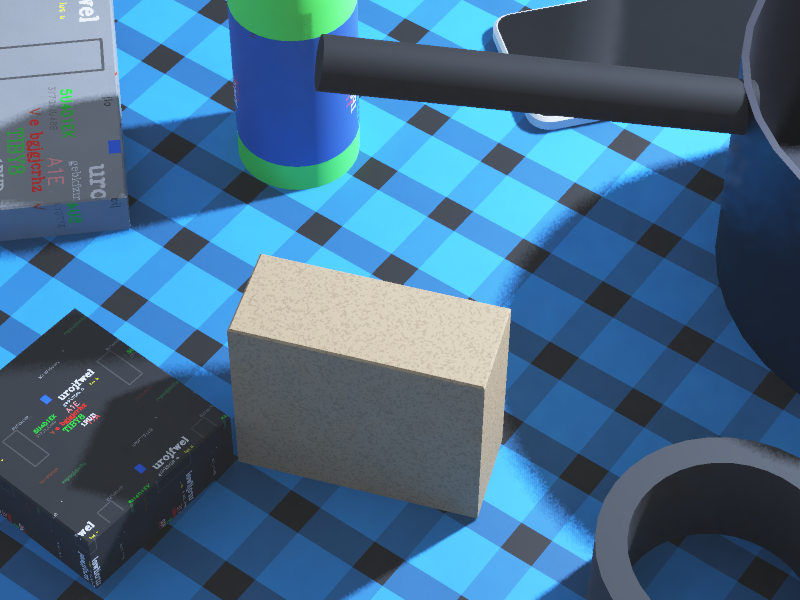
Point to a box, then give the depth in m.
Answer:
(100, 446), 0.837 m

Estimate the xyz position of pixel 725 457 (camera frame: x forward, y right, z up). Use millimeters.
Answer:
(815, 122, -59)

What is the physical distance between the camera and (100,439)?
2.755 ft

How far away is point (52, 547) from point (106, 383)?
0.068 metres

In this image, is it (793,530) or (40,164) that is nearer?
(793,530)

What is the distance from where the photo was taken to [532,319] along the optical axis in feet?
3.016

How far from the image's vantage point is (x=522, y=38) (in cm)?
101.7

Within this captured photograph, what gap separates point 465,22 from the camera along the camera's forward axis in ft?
3.397

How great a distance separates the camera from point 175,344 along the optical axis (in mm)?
910

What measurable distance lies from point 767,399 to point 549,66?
172 mm

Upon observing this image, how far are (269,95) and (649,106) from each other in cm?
17.4

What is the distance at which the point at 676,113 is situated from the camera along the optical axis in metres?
0.841

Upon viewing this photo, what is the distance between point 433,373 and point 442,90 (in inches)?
4.37

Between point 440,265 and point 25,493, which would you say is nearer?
point 25,493

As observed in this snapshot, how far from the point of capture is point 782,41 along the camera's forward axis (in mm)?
921

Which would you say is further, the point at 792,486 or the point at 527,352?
the point at 527,352

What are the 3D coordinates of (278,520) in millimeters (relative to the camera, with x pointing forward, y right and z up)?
(854, -48, -87)

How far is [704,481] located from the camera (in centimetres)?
82.3
